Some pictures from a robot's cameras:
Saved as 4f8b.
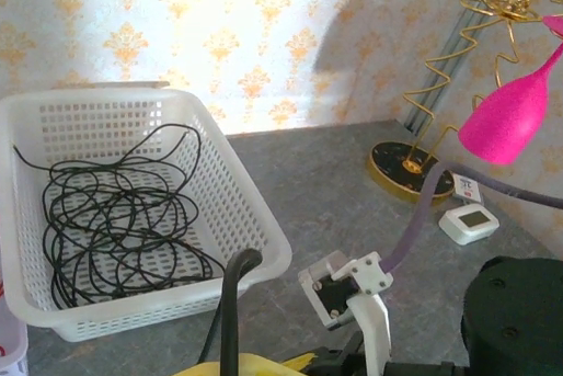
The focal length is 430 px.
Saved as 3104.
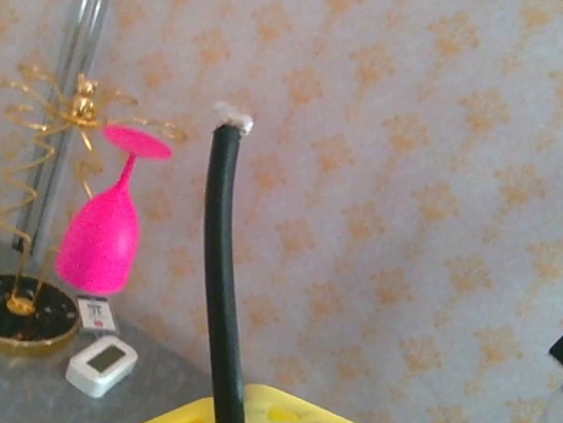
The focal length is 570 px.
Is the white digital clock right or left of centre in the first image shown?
Right.
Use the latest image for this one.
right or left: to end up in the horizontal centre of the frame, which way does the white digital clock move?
Right.
